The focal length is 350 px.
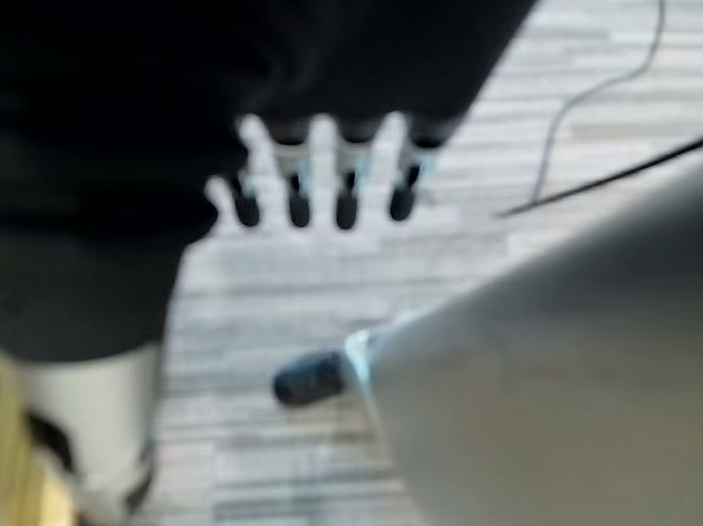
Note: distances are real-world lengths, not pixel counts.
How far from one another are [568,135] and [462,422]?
27.88 inches

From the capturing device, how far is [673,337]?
8.2cm

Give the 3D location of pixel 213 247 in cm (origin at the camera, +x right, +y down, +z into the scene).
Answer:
(-23.0, -2.5, 58.1)

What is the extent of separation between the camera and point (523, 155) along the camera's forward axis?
2.172 feet

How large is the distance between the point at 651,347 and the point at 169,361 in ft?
1.907

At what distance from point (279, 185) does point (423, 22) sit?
1.879 feet

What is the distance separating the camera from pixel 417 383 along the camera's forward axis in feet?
0.533

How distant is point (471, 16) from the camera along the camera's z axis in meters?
0.070

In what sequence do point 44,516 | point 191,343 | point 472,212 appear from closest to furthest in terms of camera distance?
point 44,516
point 191,343
point 472,212

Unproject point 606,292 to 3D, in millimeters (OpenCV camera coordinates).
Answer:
(65, 8, 94)

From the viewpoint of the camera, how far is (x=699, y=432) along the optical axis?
0.080 metres

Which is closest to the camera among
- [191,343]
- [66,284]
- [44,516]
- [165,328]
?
[66,284]

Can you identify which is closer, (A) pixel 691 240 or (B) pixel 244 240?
(A) pixel 691 240

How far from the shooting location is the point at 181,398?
0.513m

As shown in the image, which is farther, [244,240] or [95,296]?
[244,240]

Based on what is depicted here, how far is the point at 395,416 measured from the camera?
18.2cm

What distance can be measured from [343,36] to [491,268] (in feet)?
1.891

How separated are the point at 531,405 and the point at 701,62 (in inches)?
39.37

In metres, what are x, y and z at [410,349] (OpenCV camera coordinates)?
(0.029, 0.043, 0.176)

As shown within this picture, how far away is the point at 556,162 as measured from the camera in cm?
66.0

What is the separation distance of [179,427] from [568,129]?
0.834 metres

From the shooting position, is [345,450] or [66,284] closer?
[66,284]

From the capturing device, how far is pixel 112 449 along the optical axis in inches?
3.75
